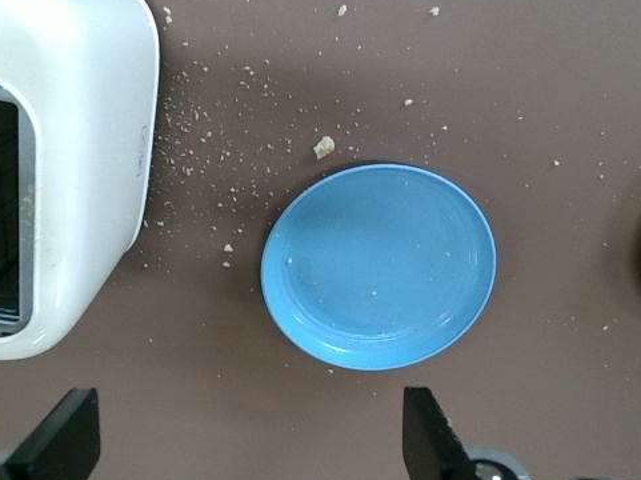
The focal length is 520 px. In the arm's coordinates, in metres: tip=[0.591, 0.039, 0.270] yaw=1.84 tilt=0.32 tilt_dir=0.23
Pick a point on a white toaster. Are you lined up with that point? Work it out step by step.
White toaster: at (31, 47)
Going straight down, the gripper lands at: (275, 144)
Offset right in the picture ≈ -0.105 m
Offset up in the picture ≈ 0.096 m
Picture right, in the arm's axes = (cos(yaw), sin(yaw)) = (cos(1.84), sin(1.84)) = (-0.266, 0.964)
Picture up, in the arm's axes = (-sin(yaw), cos(yaw)) = (-0.964, -0.266)
Move = offset right × picture right + offset up × picture up = -0.105 × (-0.266, 0.964) + 0.096 × (-0.964, -0.266) = (-0.065, -0.127) m
New position = tip + move = (0.591, 0.039) + (-0.065, -0.127) = (0.526, -0.088) m
Distance to move = √((-0.065)² + (-0.127)²) = 0.143 m
Lined up (within 0.02 m)? 0.143 ≥ 0.02, so no
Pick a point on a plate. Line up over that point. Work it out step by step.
Plate: at (377, 267)
Going straight down, the gripper lands at: (275, 144)
Offset right in the picture ≈ 0.087 m
Offset up in the picture ≈ -0.111 m
Picture right, in the arm's axes = (cos(yaw), sin(yaw)) = (cos(1.84), sin(1.84)) = (-0.266, 0.964)
Picture up, in the arm's axes = (-sin(yaw), cos(yaw)) = (-0.964, -0.266)
Move = offset right × picture right + offset up × picture up = 0.087 × (-0.266, 0.964) + (-0.111) × (-0.964, -0.266) = (0.084, 0.113) m
New position = tip + move = (0.591, 0.039) + (0.084, 0.113) = (0.675, 0.152) m
Distance to move = √(0.084² + 0.113²) = 0.141 m
Lined up already (within 0.02 m)? 0.141 ≥ 0.02, so no
